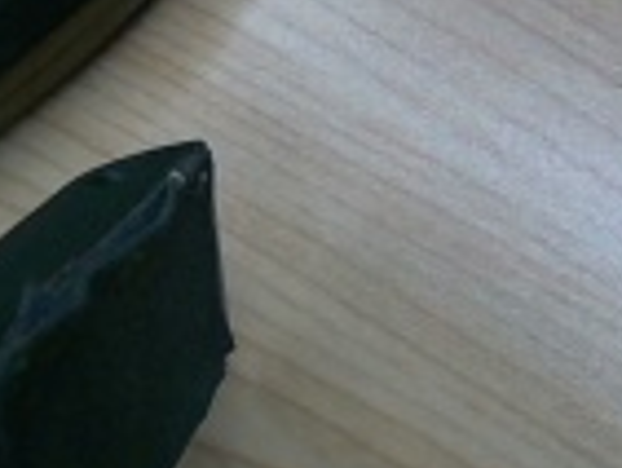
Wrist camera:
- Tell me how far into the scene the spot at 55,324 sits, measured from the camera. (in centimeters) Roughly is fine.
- About 7cm
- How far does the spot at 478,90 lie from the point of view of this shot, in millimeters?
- About 116mm
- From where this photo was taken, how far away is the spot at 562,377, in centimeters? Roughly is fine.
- About 10cm
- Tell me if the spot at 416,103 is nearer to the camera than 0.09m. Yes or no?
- No
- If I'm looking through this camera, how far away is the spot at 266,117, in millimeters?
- About 123mm
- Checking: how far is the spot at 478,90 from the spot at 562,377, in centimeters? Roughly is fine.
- About 4cm
